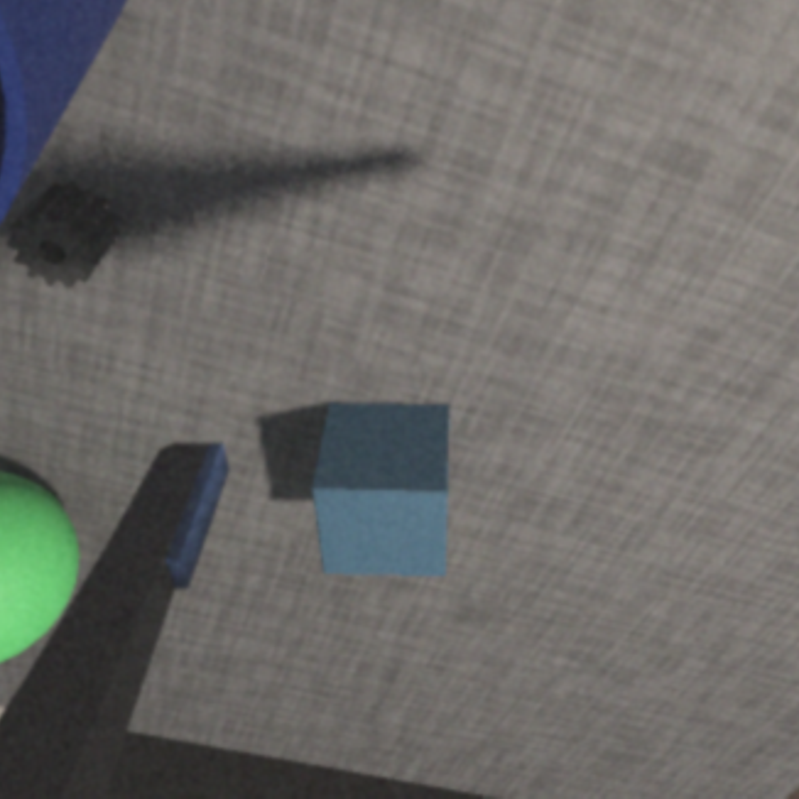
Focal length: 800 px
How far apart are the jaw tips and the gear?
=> Measured from the fingertips, the gear is 16.0 cm away.
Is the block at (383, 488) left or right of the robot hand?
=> To reach the block at (383, 488), the hand has to go left.
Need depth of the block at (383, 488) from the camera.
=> The scene depth at the block at (383, 488) is 24.3 cm.
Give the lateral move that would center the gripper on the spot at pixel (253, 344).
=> Taken left-right from the claw, the spot at pixel (253, 344) is located 8.1 cm to the left.
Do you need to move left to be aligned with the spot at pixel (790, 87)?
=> nope
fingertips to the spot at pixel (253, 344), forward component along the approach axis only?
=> Measured along the approach axis, the fingertips are short of the spot at pixel (253, 344) by 12.5 cm.
